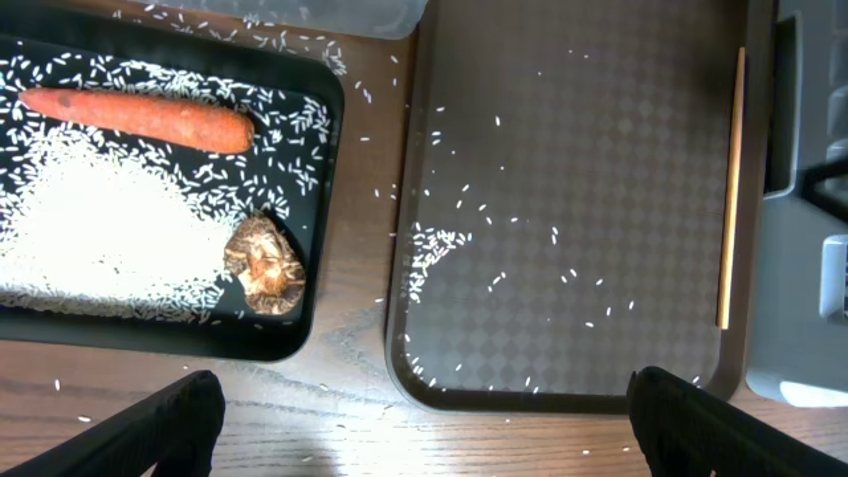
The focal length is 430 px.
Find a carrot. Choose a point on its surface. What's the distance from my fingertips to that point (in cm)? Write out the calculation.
Where the fingertips would meet: at (422, 391), depth ~ 9.5 cm
Carrot: at (210, 127), depth ~ 26.2 cm
Forward = object depth - fingertip depth = 26.2 - 9.5 = 16.7 cm
Right of the fingertips ~ -13.2 cm
Down from the fingertips ~ -10.2 cm
Total distance = sqrt(forward**2 + right**2 + down**2) = sqrt(16.7**2 + (-13.2)**2 + (-10.2)**2) = 23.6 cm
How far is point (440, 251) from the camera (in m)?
0.316
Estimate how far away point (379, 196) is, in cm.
31.1
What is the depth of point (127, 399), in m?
0.279
